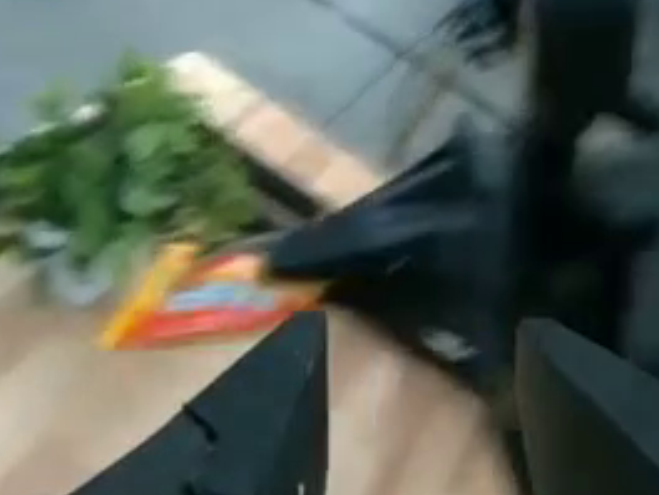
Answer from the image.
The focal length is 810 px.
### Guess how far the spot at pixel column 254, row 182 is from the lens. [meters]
0.676

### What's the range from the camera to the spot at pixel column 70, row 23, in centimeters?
230.6

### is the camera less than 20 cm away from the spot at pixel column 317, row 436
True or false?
True

